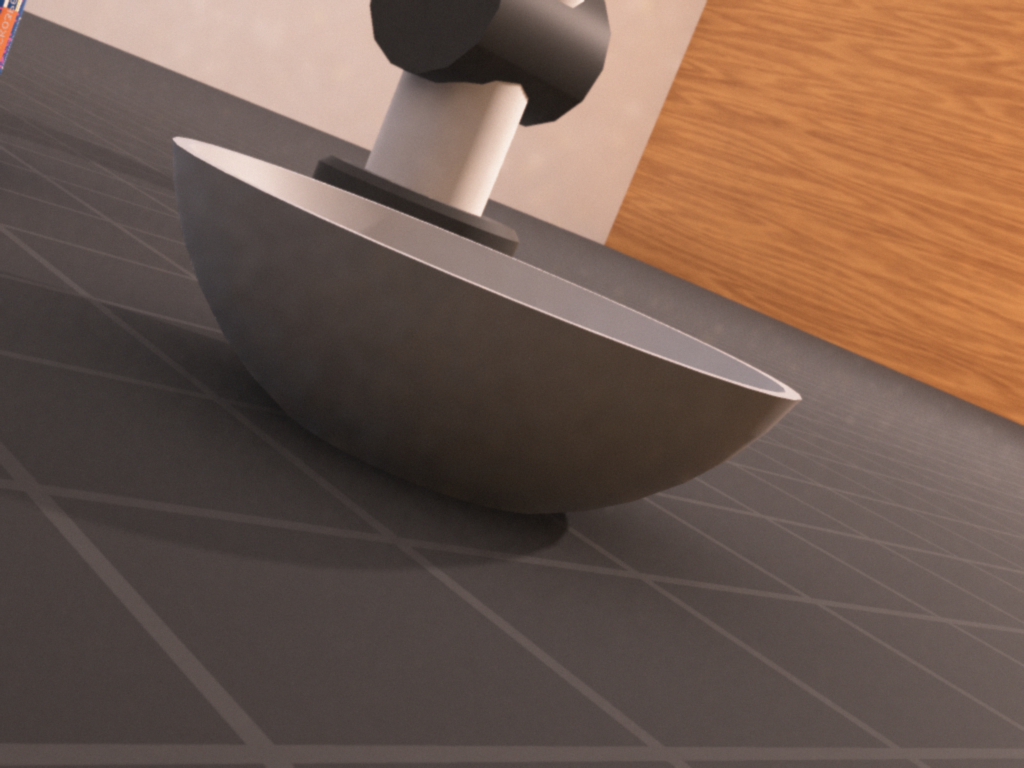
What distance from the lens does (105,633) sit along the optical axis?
0.123m

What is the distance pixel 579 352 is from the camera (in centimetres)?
19.4

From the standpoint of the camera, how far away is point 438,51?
0.558 metres

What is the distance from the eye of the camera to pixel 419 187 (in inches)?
22.76

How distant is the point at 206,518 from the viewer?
166 millimetres

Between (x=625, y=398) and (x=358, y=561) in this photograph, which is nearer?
(x=358, y=561)

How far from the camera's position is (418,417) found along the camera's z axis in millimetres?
205

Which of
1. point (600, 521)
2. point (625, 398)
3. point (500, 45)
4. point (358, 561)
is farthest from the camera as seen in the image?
point (500, 45)

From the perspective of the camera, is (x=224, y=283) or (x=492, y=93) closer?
(x=224, y=283)

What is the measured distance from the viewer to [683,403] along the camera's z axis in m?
0.205

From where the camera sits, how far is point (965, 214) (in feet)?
12.288

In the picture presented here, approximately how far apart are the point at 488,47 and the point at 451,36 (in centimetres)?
1.6

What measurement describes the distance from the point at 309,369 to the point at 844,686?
0.097 metres

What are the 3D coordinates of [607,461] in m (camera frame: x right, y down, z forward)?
(0.015, 0.012, 0.211)

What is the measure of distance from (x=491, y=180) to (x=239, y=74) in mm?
3169

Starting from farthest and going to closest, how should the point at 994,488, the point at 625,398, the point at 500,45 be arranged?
the point at 994,488
the point at 500,45
the point at 625,398

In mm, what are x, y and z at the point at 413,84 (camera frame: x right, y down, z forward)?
(-42, -128, 580)

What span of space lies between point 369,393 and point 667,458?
0.159 feet

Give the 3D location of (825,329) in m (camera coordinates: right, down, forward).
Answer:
(0.920, -0.160, 3.989)

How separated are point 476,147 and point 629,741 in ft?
1.487

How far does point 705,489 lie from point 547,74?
289 millimetres

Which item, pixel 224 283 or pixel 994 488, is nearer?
pixel 224 283

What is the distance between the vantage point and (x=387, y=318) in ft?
0.640
